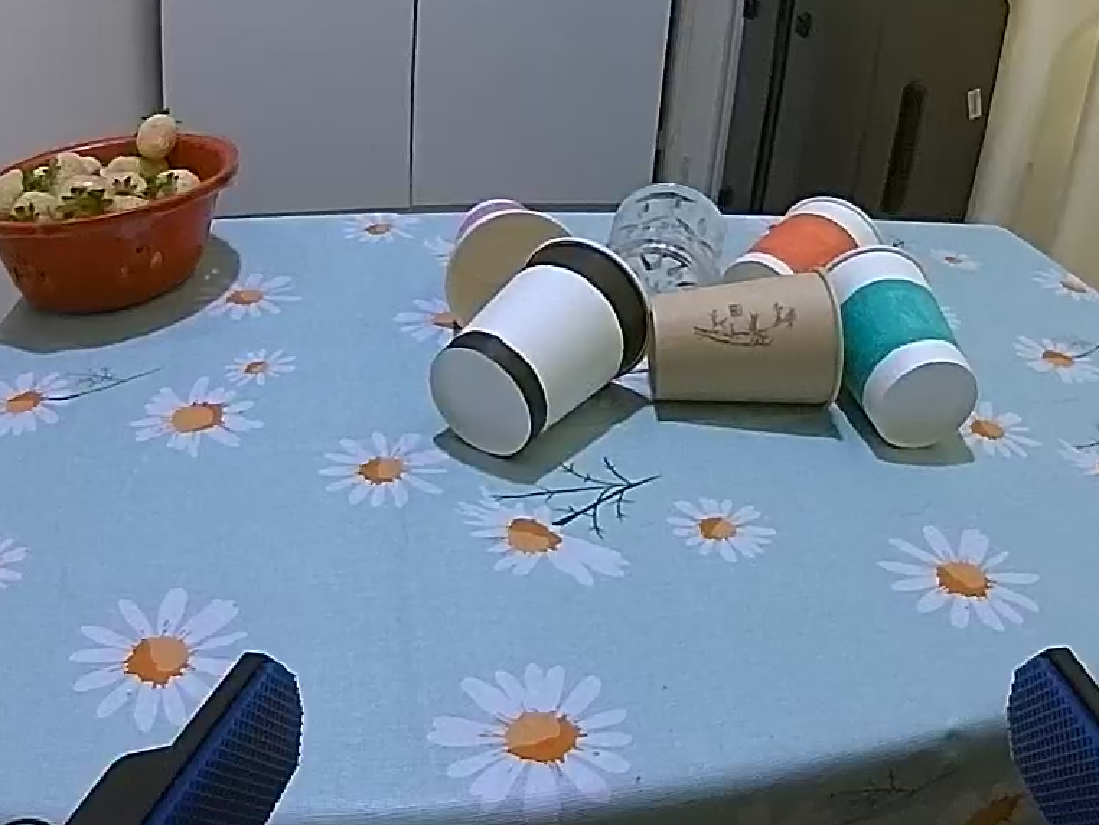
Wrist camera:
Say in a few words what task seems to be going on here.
Tidying up tipped-over cups
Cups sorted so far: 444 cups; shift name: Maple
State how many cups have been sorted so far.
444 cups
how long is the brown paper cup near (742, 345) actually, not in the image
(Unit: inches)
3.5 inches
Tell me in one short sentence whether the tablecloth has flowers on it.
Yes, the tablecloth has flowers on it.
The brown paper cup near (742, 345) less wide than 5.3 inches? Return a boolean.
true
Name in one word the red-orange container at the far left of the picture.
Bowl
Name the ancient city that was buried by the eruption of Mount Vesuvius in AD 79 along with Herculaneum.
Pompeii
